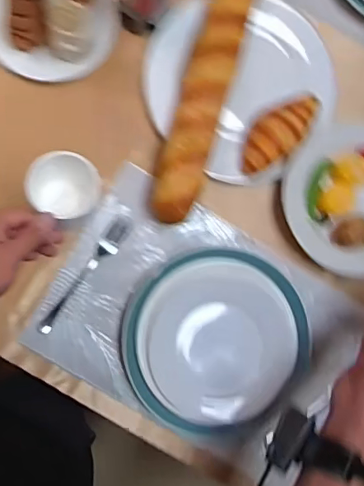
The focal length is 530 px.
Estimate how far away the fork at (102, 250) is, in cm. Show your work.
Edges: (128, 216), (45, 333)
Physical size ≈ 20.8 cm
Apparent size = √((128 − 45)² + (333 − 216)²) = 143 px
Distance = focal length × physical size ÷ apparent size = 530 × 20.8 ÷ 143 = 77.1 cm
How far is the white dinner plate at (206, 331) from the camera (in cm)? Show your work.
Edges: (216, 256), (216, 426)
Physical size ≈ 24.8 cm
Apparent size = 426 − 256 = 170 px
Distance = focal length × physical size ÷ apparent size = 530 × 24.8 ÷ 170 = 77.3 cm
